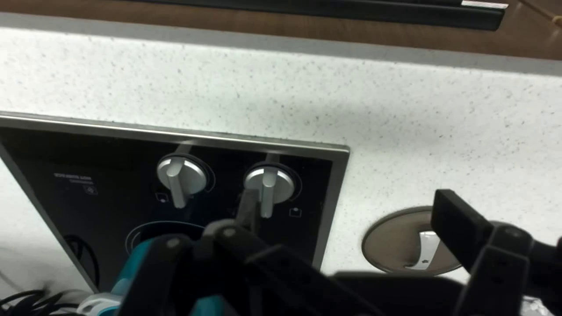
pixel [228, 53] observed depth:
200 millimeters
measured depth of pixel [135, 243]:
356 millimeters
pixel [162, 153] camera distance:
260 millimeters
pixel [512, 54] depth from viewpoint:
266 millimeters
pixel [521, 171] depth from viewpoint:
242 millimeters
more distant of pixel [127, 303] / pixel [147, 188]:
pixel [147, 188]
